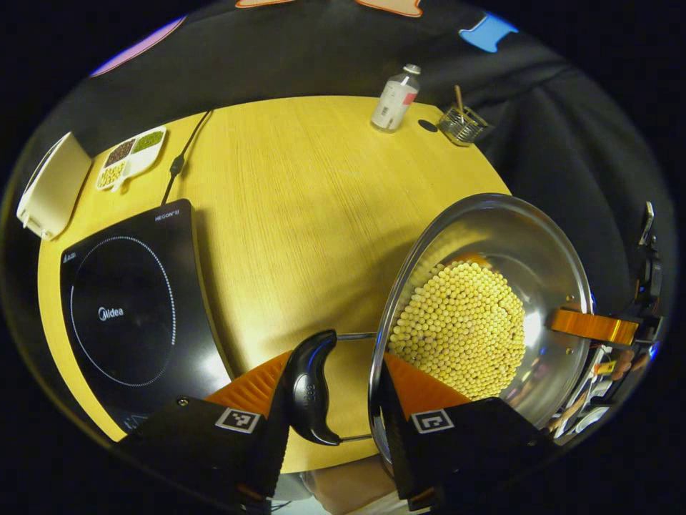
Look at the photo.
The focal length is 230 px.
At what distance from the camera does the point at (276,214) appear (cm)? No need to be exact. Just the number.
29
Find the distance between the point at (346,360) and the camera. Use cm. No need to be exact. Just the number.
24
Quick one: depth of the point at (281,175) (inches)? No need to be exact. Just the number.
12
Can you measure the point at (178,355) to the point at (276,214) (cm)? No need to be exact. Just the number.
23
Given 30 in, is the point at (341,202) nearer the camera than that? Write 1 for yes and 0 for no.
1
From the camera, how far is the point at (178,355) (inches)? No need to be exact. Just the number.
6
